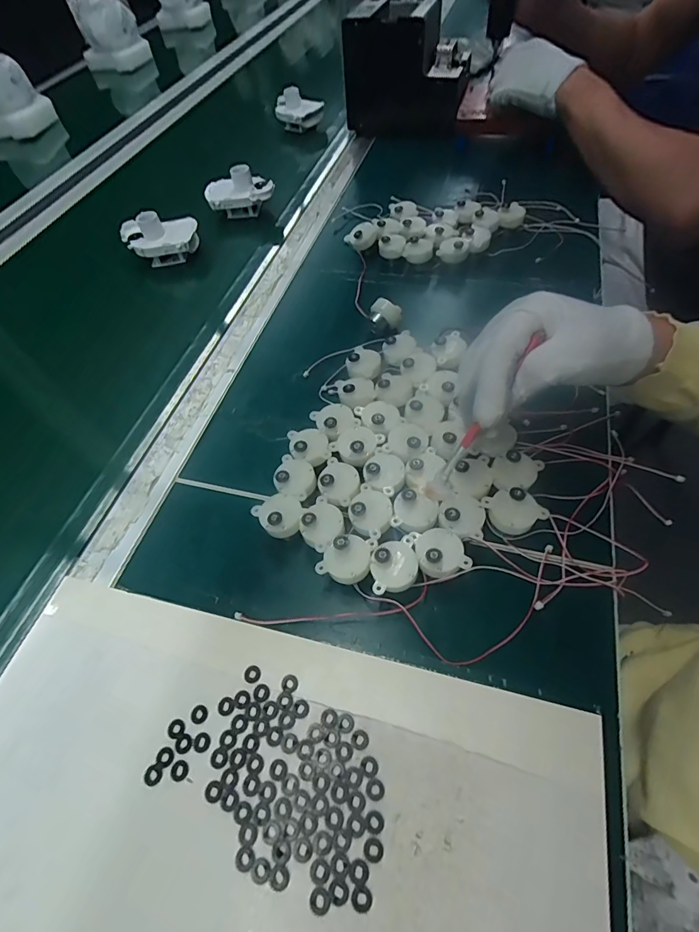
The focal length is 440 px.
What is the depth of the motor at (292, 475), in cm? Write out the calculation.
Endpoints: (275, 470), (316, 486)
Physical span ~ 3.5 cm
Span in pixels = sqrt((316 - 275)**2 + (486 - 470)**2) = 44 px
Distance from the camera = focal length * physical span / span in pixels = 440 * 3.5 / 44 = 35.0 cm
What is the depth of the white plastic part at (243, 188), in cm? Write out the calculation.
Endpoints: (207, 184), (258, 215)
Physical span ~ 8.5 cm
Span in pixels = sqrt((258 - 207)**2 + (215 - 184)**2) = 60 px
Distance from the camera = focal length * physical span / span in pixels = 440 * 8.5 / 60 = 62.3 cm
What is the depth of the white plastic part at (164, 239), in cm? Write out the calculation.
Endpoints: (120, 239), (199, 239)
Physical span ~ 10.3 cm
Span in pixels = 199 - 120 = 79 px
Distance from the camera = focal length * physical span / span in pixels = 440 * 10.3 / 79 = 57.4 cm
